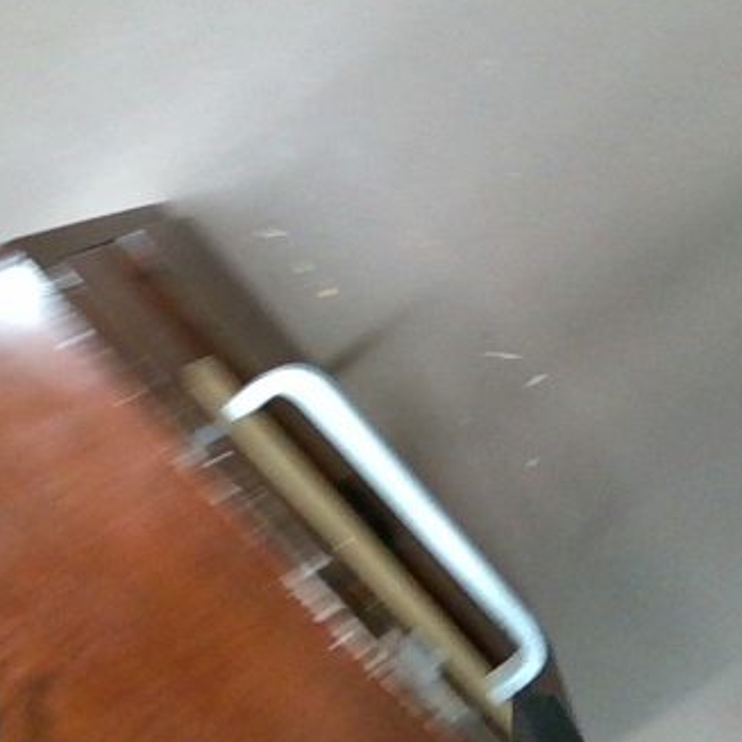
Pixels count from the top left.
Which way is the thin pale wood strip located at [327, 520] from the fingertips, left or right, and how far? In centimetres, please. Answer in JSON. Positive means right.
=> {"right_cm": 1.6}
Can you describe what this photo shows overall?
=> The photo is blurry and tilted, with a reddish-brown surface at the lower left and a dark brown edge beside it. A shiny silver bar with bent ends and a tan strip run along that edge. The rest is a plain grey area with a few small pale specks.
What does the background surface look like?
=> It is a plain, smooth grey surface with a few small pale bits scattered on it.
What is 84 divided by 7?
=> 84 divided by 7 is 12.
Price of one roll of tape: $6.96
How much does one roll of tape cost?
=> $6.96
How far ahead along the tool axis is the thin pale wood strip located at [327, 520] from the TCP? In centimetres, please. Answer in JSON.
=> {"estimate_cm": 17.1}
